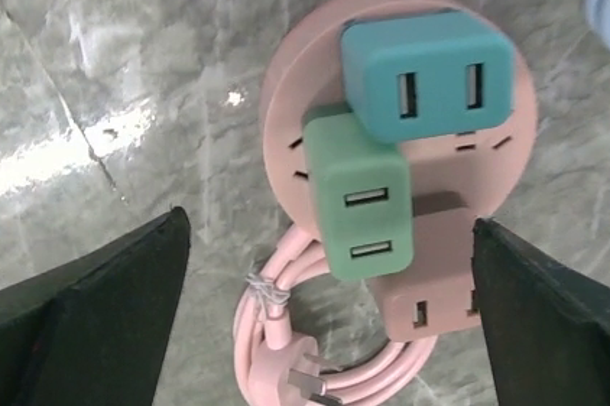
**In this photo, which way must the teal cube adapter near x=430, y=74 travel vertically to reach the small pink plug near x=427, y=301: up or down? Return JSON.**
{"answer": "down"}

**Would the fingertips go beyond being level with the teal cube adapter if the gripper moved 1 cm the way it points? Return JSON.**
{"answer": false}

**State whether the gripper appears to the left or right of the small pink plug in the photo. Return JSON.**
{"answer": "left"}

